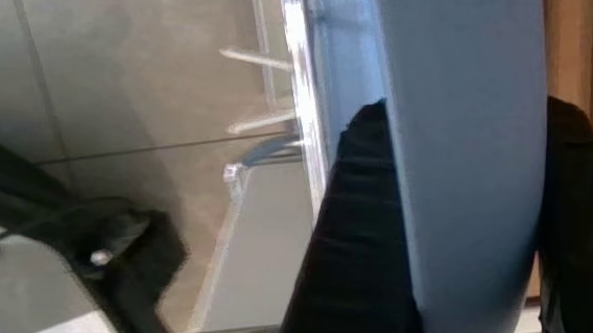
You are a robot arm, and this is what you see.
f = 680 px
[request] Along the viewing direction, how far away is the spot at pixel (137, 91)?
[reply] approximately 79.4 centimetres
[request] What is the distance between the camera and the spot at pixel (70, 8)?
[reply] approximately 76.3 centimetres
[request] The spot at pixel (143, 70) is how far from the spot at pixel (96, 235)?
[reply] approximately 23.1 centimetres
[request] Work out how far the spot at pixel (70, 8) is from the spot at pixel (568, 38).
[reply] approximately 68.3 centimetres
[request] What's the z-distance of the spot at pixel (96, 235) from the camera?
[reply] approximately 62.1 centimetres
